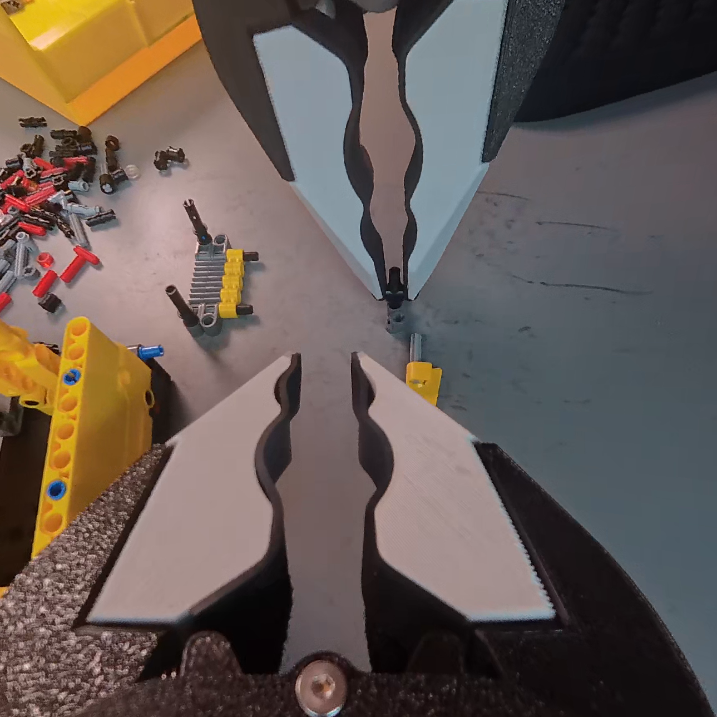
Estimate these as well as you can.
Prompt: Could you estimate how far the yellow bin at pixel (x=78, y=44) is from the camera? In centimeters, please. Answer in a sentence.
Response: The distance from the camera to the yellow bin at pixel (x=78, y=44) is 25.1 cm.

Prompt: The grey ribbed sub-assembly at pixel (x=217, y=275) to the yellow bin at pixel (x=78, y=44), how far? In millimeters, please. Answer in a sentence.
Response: The straight-line distance between the grey ribbed sub-assembly at pixel (x=217, y=275) and the yellow bin at pixel (x=78, y=44) is 152 mm.

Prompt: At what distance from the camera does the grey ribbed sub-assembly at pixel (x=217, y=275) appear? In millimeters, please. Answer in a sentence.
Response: Measured from the camera, the grey ribbed sub-assembly at pixel (x=217, y=275) is 224 mm away.

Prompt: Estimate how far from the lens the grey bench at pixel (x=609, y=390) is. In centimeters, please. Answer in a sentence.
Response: Relative to the camera, the grey bench at pixel (x=609, y=390) sits at a depth of 19.3 cm.

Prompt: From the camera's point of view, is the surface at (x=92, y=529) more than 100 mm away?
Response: no

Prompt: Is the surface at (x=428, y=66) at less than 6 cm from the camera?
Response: no

